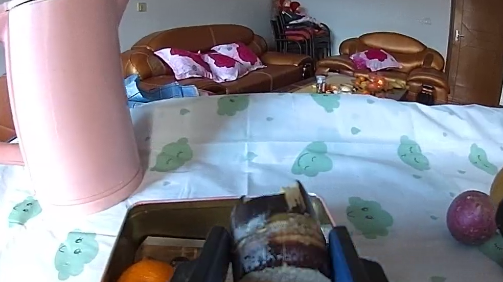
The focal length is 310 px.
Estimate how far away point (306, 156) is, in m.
0.390
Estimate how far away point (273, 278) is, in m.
0.099
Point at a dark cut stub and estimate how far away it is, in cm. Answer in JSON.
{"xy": [280, 257], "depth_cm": 9.9}
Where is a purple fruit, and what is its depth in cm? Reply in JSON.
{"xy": [470, 215], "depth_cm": 22.5}
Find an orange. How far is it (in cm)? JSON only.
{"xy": [149, 273], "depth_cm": 16.5}
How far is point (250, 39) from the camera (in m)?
3.512
